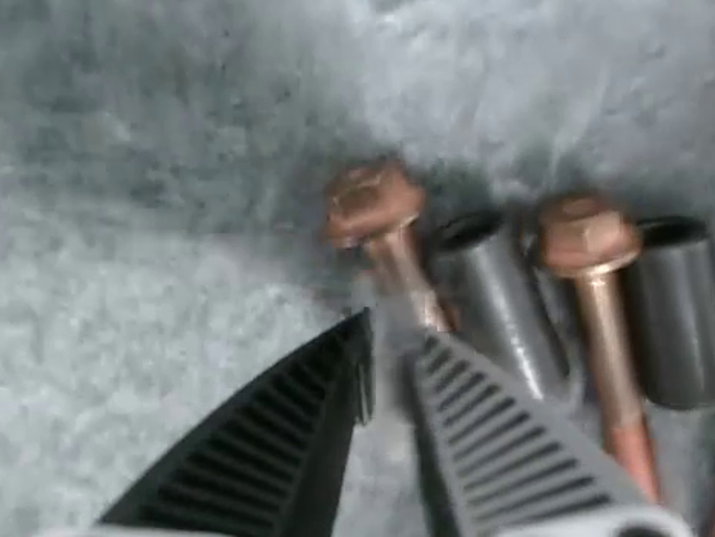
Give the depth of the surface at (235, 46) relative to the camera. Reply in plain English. Depth: 12cm.
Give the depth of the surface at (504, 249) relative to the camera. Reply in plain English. Depth: 12cm.
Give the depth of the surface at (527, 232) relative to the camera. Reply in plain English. Depth: 13cm.
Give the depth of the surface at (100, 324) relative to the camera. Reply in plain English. Depth: 14cm.
